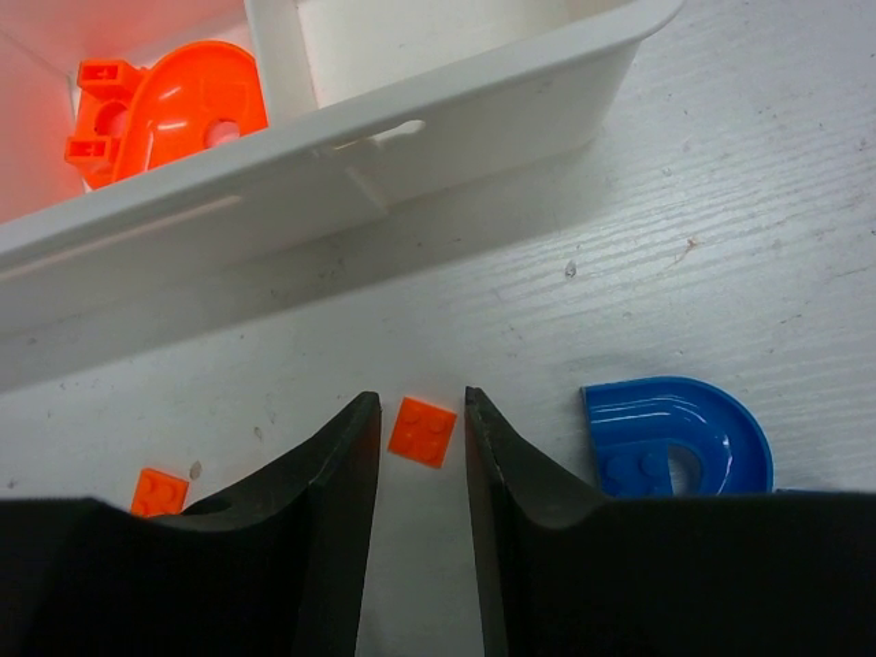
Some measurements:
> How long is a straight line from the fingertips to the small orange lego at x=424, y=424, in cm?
0.9 cm
